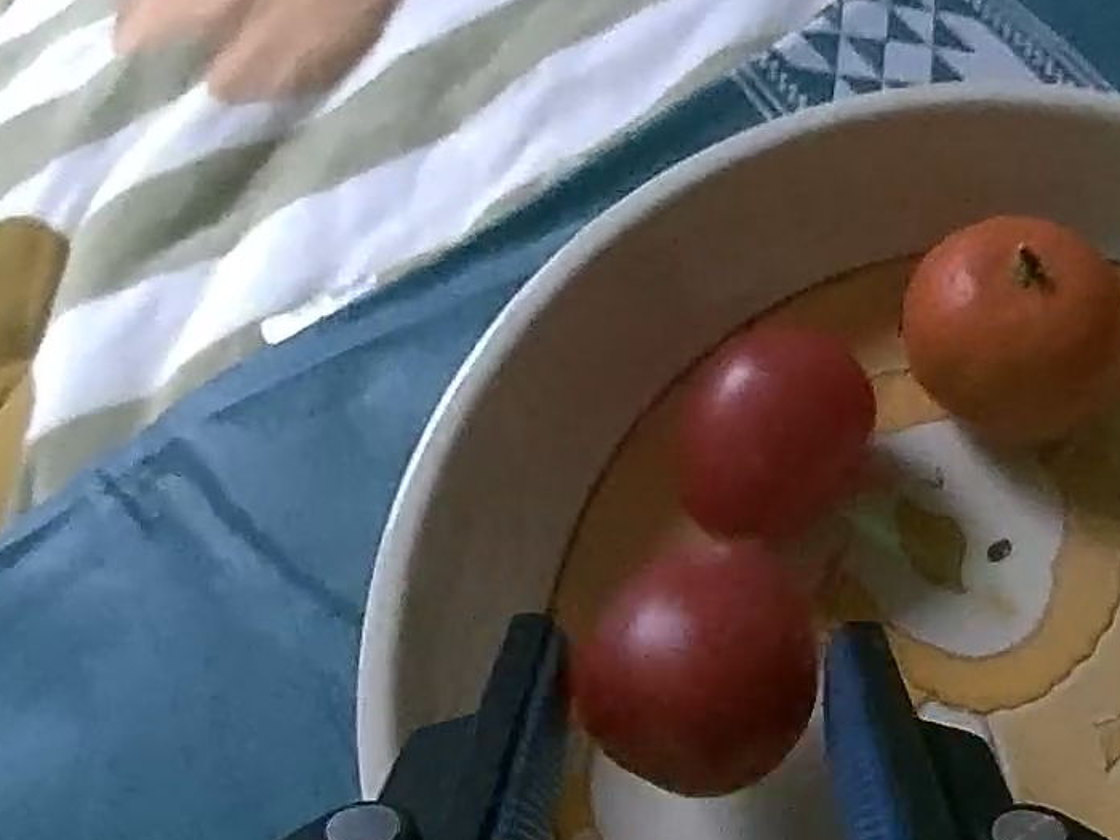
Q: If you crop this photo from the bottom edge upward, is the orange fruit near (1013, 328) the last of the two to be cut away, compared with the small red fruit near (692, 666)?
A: Yes
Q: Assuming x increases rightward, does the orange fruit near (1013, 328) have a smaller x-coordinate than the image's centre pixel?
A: No
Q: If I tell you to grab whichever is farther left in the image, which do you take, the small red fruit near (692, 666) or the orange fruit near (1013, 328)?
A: The small red fruit
